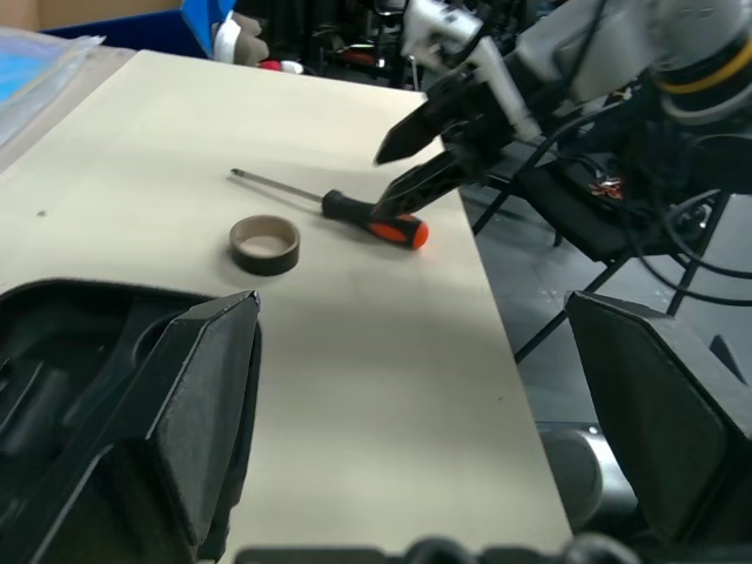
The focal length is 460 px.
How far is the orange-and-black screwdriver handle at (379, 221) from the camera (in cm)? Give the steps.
True size ≈ 9.1 cm
Edges: (322, 202), (427, 238)
Size in the image = √((427 - 322)² + (238 - 202)²) = 111 px
Distance from the camera = focal length · true size / size in the image = 460 · 9.1 / 111 = 37.7 cm
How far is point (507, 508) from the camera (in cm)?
22.5
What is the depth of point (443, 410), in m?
0.262
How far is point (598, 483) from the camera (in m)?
0.321
